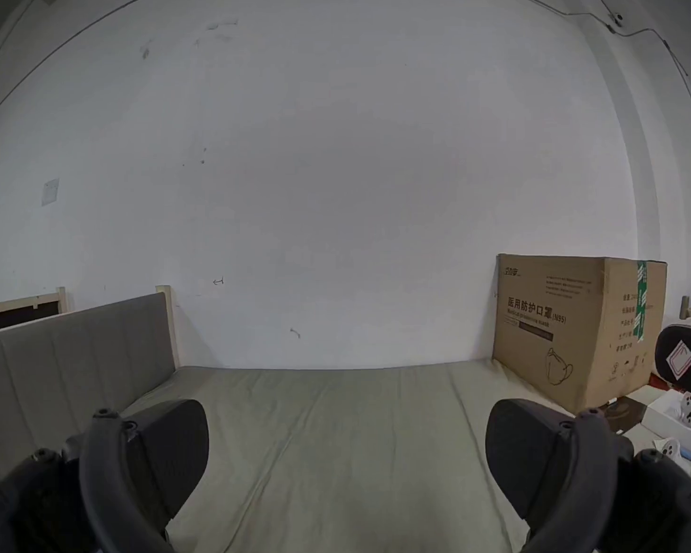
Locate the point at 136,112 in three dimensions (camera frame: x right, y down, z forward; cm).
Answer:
(-113.9, -90.2, 98.8)

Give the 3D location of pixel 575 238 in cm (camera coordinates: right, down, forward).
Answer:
(128.1, -21.6, 113.1)

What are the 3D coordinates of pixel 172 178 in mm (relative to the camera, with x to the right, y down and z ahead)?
(-804, -458, 1035)

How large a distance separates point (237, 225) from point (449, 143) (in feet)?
3.318

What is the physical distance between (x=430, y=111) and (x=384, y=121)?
23.6 cm

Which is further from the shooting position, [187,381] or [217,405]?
[187,381]

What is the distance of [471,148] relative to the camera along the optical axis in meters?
1.082

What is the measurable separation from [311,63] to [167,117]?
2.512 ft

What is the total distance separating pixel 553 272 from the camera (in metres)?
0.759

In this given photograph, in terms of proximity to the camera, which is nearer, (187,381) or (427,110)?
(187,381)

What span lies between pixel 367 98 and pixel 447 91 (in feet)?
1.331

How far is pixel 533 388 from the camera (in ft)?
2.572

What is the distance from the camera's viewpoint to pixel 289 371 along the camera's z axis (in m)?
1.079

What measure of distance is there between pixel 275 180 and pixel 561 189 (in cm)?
147.3

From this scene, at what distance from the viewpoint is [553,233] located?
1.123 m

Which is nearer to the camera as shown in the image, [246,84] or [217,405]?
[217,405]

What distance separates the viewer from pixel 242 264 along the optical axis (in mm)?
1080

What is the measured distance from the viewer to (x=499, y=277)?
1121 millimetres

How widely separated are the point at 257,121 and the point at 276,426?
3.938 ft

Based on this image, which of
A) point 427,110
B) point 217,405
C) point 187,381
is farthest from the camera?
point 427,110

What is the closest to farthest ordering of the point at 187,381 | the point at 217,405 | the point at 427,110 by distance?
the point at 217,405, the point at 187,381, the point at 427,110

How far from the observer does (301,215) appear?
1.077m

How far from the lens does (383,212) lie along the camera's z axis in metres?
1.092
